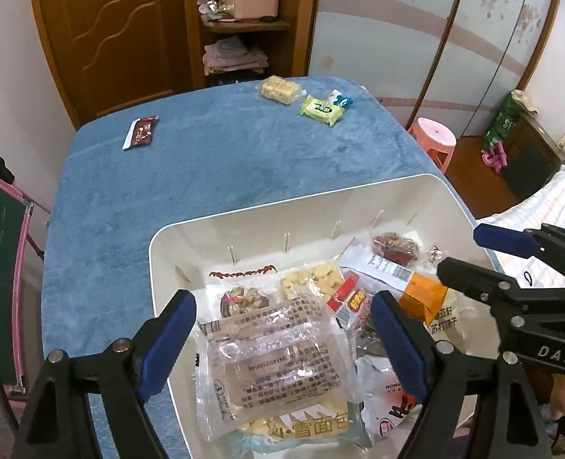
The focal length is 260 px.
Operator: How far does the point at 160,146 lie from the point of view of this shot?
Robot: About 371 mm
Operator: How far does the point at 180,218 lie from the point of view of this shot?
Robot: About 304 mm
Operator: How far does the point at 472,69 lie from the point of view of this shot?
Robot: About 1023 mm
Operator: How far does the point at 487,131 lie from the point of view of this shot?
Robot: About 1711 mm
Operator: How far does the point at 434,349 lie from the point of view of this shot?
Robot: About 68 mm
